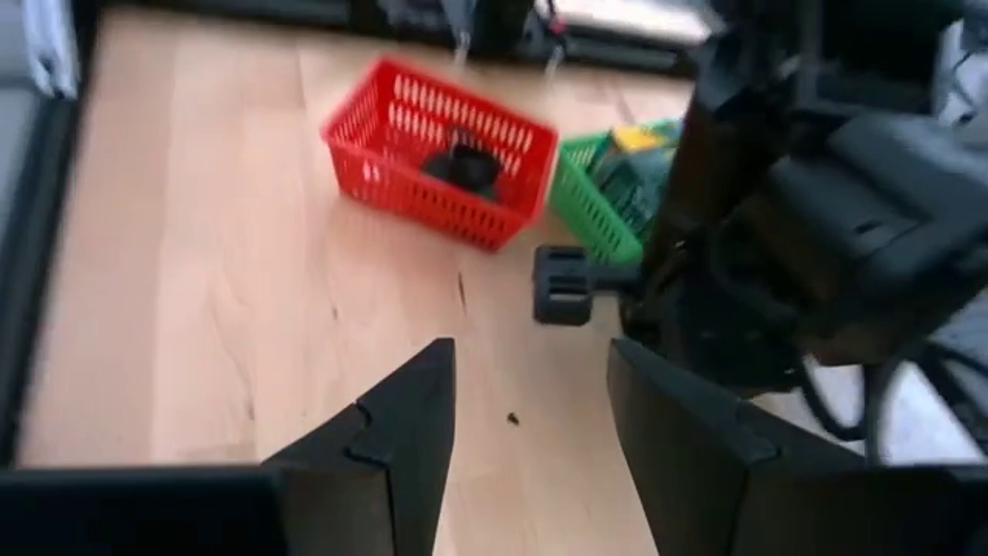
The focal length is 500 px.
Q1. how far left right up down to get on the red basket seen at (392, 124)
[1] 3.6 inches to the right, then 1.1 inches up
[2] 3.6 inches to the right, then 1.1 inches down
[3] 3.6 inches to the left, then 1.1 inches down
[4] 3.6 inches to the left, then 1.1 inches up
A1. 4

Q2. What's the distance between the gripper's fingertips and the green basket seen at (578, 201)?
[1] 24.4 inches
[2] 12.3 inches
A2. 2

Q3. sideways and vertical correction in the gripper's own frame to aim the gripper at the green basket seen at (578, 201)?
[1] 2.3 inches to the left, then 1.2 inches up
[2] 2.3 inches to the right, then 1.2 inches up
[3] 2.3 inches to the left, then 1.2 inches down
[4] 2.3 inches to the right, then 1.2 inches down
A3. 4

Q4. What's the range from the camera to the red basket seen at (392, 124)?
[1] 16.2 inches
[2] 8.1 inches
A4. 1

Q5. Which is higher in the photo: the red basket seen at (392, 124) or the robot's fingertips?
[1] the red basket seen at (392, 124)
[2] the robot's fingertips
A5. 1

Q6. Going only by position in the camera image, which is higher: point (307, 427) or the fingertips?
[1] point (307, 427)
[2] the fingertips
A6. 2

